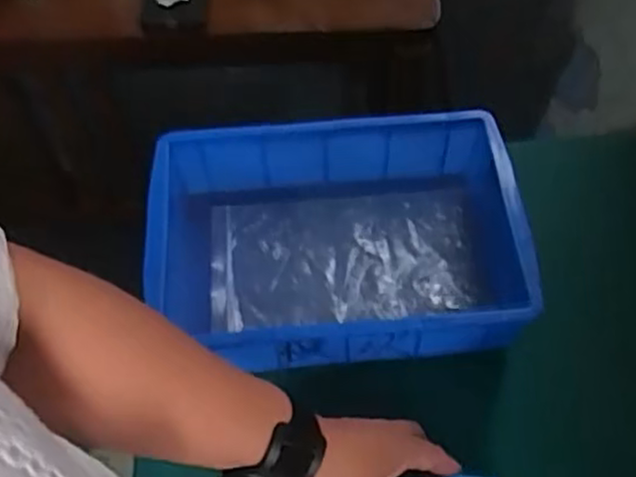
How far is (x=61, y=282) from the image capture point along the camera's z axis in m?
0.366

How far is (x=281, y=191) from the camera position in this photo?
679 mm

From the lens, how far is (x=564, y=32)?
1.312m

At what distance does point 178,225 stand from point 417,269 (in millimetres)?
219

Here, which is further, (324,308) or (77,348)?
(324,308)

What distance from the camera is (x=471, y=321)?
52.5 cm

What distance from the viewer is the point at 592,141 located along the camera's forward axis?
0.760 metres

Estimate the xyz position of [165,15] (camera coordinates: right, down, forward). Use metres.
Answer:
(-0.178, -0.260, 0.857)

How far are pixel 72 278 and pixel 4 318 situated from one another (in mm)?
62

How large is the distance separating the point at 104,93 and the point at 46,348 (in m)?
0.644

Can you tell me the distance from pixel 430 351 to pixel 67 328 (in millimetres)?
312

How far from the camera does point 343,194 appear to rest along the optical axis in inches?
26.31

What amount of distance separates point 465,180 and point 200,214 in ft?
0.801

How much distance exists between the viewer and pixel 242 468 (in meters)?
0.439

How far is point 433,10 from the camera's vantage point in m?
0.839

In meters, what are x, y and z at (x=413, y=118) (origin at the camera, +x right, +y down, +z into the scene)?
(0.083, -0.104, 0.632)

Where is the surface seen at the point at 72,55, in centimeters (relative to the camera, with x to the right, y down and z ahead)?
(-29.2, -21.8, 87.7)

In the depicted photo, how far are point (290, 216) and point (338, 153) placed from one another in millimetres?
72

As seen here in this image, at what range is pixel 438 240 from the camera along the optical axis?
0.642 metres
